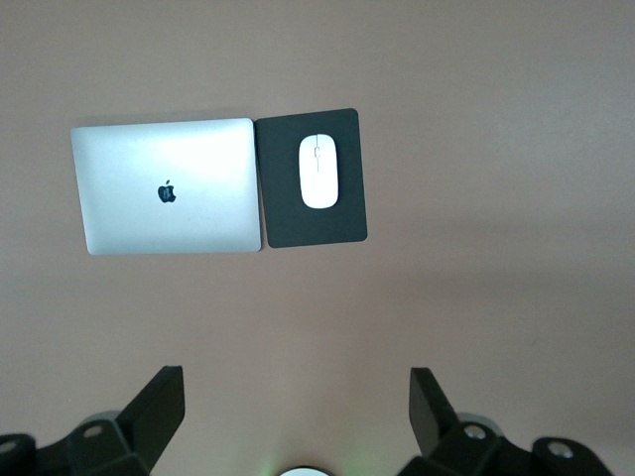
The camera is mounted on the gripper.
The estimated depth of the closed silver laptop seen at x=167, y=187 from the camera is 62.1 centimeters.
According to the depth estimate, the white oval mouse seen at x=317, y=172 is 59.4 centimeters from the camera.
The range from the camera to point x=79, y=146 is 62.0 centimeters.
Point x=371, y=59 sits 57.6 centimeters from the camera.
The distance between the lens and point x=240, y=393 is 68.6 centimeters.
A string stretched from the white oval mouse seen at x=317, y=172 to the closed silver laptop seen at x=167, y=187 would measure 24.7 centimeters.
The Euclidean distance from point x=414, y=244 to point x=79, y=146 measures 56.6 centimeters.
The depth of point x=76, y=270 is 66.4 centimeters.
